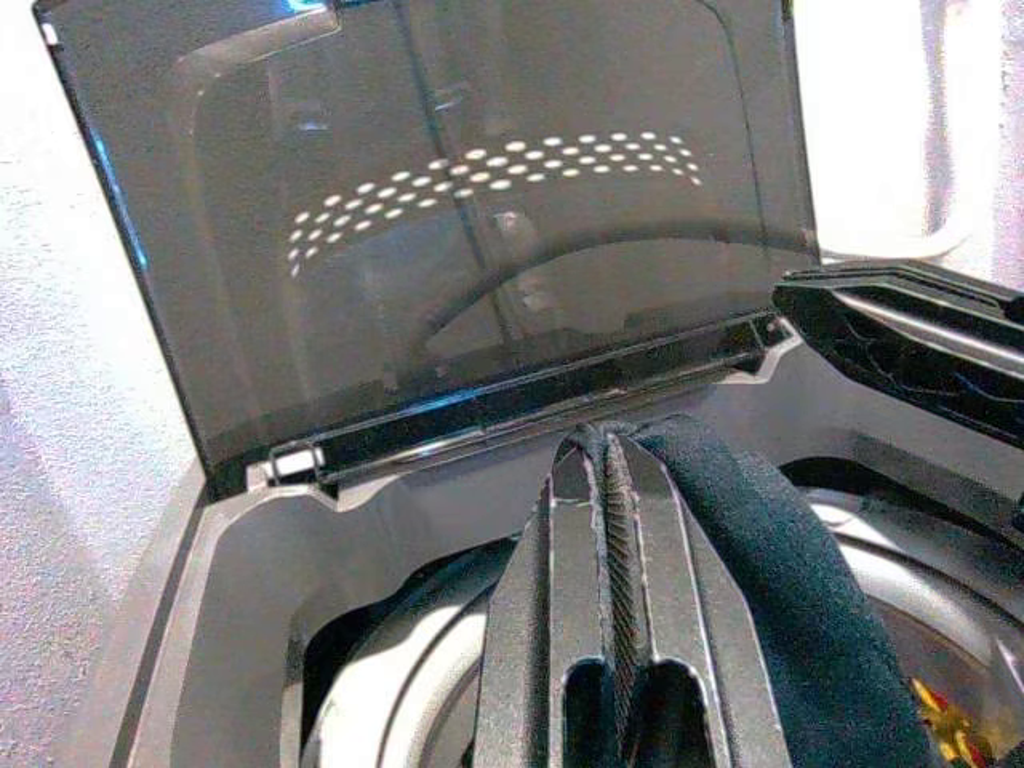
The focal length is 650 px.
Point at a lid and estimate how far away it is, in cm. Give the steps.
Location: (389, 207)
Edges: (123, 236), (790, 48)
Span in the image = sqrt((790 - 123)^2 + (236 - 48)^2) = 693 px
Actual span ≈ 42.8 cm
Depth = focal length * actual span / span in the image = 650 * 42.8 / 693 = 40.1 cm
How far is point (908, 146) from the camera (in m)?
0.659
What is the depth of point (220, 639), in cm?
27.9
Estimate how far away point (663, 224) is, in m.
0.440
